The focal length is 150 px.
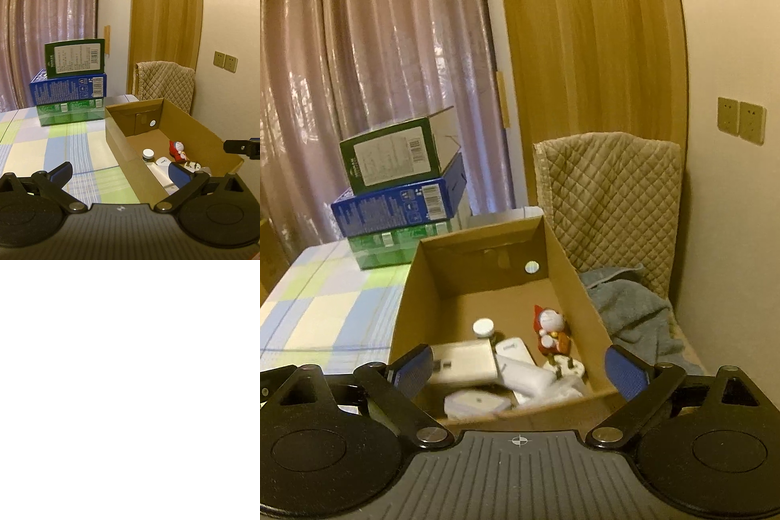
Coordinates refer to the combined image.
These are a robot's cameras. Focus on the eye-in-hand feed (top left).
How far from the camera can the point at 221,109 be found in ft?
2.57

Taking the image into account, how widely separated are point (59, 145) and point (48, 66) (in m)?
0.27

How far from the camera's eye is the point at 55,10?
35.75 inches

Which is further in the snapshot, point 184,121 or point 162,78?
point 162,78

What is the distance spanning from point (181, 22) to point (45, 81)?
782 millimetres

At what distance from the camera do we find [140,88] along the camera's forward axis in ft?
2.45

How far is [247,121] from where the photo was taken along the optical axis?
2.041 ft

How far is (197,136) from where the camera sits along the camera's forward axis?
15.41 inches

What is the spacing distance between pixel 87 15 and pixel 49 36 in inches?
16.44

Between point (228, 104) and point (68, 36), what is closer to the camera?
point (228, 104)

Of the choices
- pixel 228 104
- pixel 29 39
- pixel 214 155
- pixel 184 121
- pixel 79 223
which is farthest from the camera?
pixel 29 39

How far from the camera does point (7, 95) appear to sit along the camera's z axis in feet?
3.77

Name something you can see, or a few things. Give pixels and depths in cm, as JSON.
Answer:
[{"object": "open cardboard box", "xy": [116, 140], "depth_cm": 37.2}, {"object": "checked tablecloth", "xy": [34, 148], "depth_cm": 42.4}, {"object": "white-capped jar", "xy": [148, 154], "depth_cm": 40.7}]

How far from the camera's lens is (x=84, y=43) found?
1.320 feet

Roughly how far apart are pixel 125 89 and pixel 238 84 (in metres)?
0.65

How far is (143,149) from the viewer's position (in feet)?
1.55

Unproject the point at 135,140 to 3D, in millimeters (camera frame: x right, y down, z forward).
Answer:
(20, 33, 505)

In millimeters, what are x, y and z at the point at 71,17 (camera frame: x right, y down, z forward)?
(-518, -1023, 997)
